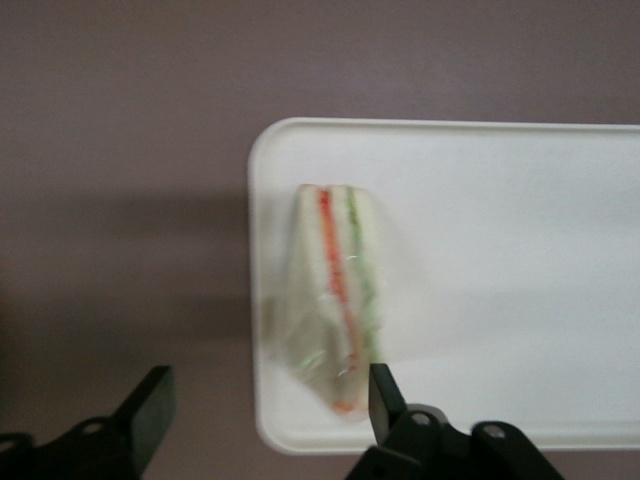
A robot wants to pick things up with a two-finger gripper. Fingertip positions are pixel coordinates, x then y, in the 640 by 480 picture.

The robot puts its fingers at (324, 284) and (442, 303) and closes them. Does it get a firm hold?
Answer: No

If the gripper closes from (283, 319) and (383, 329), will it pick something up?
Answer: Yes

